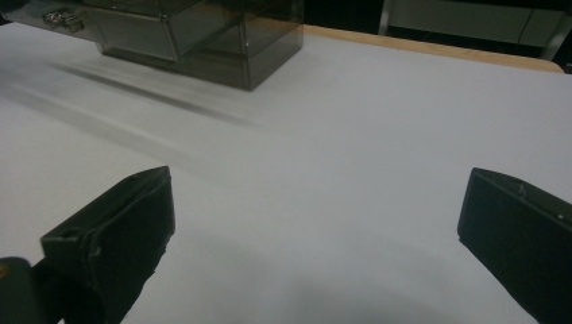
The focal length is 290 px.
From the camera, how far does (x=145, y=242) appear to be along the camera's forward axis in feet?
0.23

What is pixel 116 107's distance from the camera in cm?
28.9

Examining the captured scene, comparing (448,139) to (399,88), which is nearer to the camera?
(448,139)

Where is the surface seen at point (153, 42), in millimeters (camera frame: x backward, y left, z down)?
(-211, 96, -86)

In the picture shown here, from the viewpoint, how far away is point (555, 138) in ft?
0.81

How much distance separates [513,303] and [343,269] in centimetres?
8.8

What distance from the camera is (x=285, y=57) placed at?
348 mm

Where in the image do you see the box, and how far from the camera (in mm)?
[203, 37], 230 mm

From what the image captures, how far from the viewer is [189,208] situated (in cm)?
19.8

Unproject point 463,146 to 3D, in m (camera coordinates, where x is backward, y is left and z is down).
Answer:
(-0.241, -0.147, -0.013)

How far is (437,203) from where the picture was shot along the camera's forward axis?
0.654 ft

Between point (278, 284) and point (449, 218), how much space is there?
0.390ft

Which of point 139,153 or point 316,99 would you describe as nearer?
point 139,153

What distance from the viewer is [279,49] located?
13.03 inches

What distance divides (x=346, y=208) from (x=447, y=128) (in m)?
0.13

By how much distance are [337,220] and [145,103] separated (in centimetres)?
22.6

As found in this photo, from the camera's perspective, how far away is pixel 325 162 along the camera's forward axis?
0.23 metres

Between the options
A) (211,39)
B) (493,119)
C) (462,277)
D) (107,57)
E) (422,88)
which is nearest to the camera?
(462,277)
